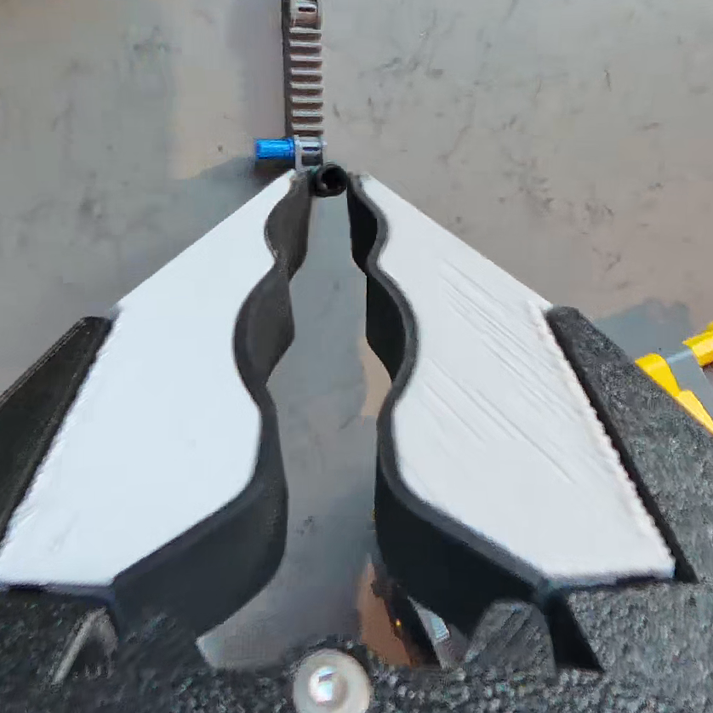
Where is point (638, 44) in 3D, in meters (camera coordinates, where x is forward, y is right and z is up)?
(0.183, 0.079, 0.088)

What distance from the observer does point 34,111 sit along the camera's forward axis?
14.3 cm

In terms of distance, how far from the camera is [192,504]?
72 millimetres

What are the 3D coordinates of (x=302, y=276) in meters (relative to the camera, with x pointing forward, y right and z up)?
(0.169, -0.014, 0.021)

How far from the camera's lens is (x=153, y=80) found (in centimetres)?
14.9

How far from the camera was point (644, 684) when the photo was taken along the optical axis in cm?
6.1

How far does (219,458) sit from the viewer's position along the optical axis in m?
0.077

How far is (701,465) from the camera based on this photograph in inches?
3.09

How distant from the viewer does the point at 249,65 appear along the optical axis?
155 millimetres

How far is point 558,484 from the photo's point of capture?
7.6cm

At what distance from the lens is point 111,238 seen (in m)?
0.154
